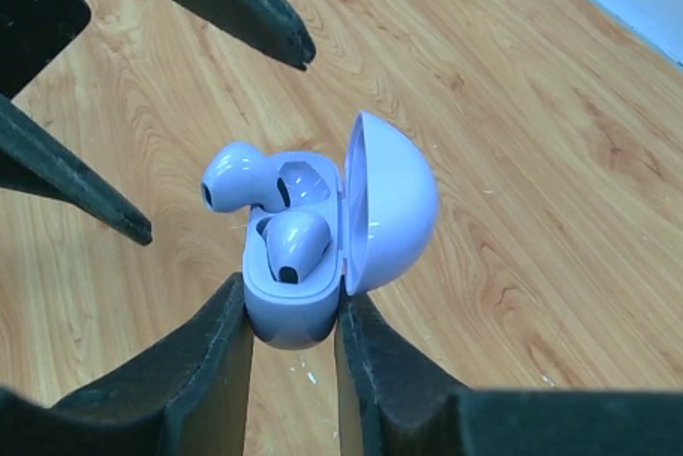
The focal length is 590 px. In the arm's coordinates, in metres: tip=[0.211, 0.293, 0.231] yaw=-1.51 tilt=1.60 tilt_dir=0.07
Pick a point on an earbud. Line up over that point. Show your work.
Earbud: pixel (240, 179)
Spot straight below the gripper: (295, 290)
Gap right in the picture ≈ -0.014 m
Gap up in the picture ≈ 0.005 m
Picture right, in the arm's axes = (cos(yaw), sin(yaw)) = (cos(-1.51), sin(-1.51)) = (0.061, -0.998)
Picture up, in the arm's axes = (-sin(yaw), cos(yaw)) = (0.998, 0.061)
Move = gap right × picture right + gap up × picture up = -0.014 × (0.061, -0.998) + 0.005 × (0.998, 0.061) = (0.004, 0.014) m
Goal = tip + move = (0.211, 0.293) + (0.004, 0.014) = (0.215, 0.307) m
Length of the move = √(0.004² + 0.014²) = 0.015 m
Already lined up (within 0.02 m)? 0.015 < 0.02, so yes
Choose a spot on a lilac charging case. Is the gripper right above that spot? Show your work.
Lilac charging case: pixel (379, 210)
Spot straight below the gripper: (295, 290)
Gap right in the picture ≈ 0.014 m
Gap up in the picture ≈ -0.011 m, ignoring height (the point only appears above the landing spot because of the viewpoint)
Picture right, in the arm's axes = (cos(yaw), sin(yaw)) = (cos(-1.51), sin(-1.51)) = (0.061, -0.998)
Picture up, in the arm's axes = (-sin(yaw), cos(yaw)) = (0.998, 0.061)
Move = gap right × picture right + gap up × picture up = 0.014 × (0.061, -0.998) + (-0.011) × (0.998, 0.061) = (-0.010, -0.015) m
Goal = tip + move = (0.211, 0.293) + (-0.010, -0.015) = (0.201, 0.278) m
Length of the move = √((-0.010)² + (-0.015)²) = 0.018 m
Lined up (within 0.02 m)? 0.018 < 0.02, so yes
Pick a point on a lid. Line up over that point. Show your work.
Lid: pixel (390, 180)
Spot straight below the gripper: (295, 290)
Gap right in the picture ≈ 0.017 m
Gap up in the picture ≈ -0.003 m
Picture right, in the arm's axes = (cos(yaw), sin(yaw)) = (cos(-1.51), sin(-1.51)) = (0.061, -0.998)
Picture up, in the arm's axes = (-sin(yaw), cos(yaw)) = (0.998, 0.061)
Move = gap right × picture right + gap up × picture up = 0.017 × (0.061, -0.998) + (-0.003) × (0.998, 0.061) = (-0.002, -0.017) m
Goal = tip + move = (0.211, 0.293) + (-0.002, -0.017) = (0.209, 0.276) m
Length of the move = √((-0.002)² + (-0.017)²) = 0.017 m
Already lined up (within 0.02 m)? 0.017 < 0.02, so yes
